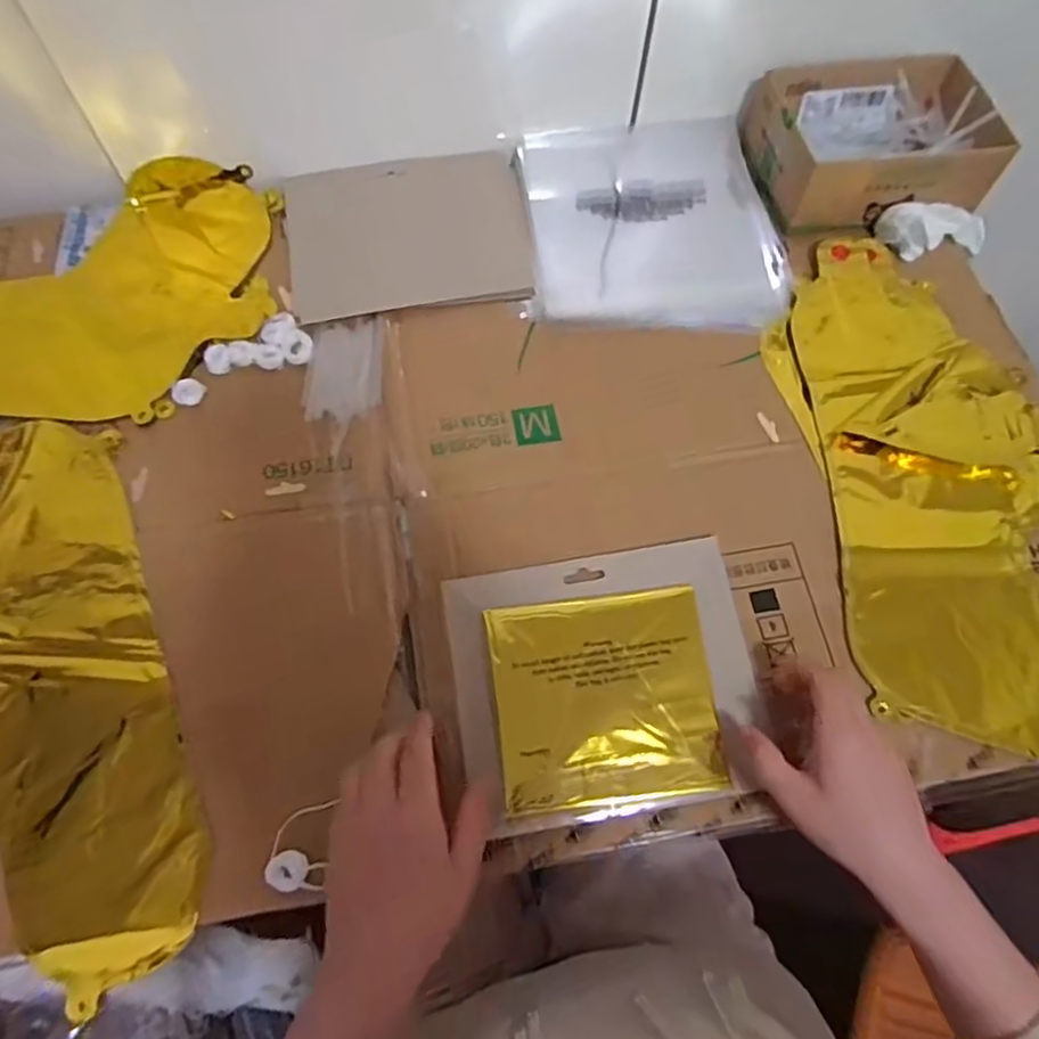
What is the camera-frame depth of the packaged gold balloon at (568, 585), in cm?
45.8
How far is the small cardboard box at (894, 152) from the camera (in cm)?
63.1
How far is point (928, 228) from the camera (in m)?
0.60
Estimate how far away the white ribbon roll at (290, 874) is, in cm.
39.7
